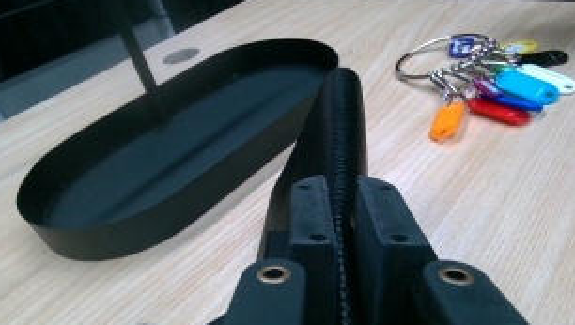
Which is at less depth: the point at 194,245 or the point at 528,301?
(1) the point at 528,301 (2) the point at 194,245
(1) the point at 528,301
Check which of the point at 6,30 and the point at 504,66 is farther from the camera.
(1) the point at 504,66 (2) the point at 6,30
(2) the point at 6,30
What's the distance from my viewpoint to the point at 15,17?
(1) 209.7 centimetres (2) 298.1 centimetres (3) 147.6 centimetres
(3) 147.6 centimetres
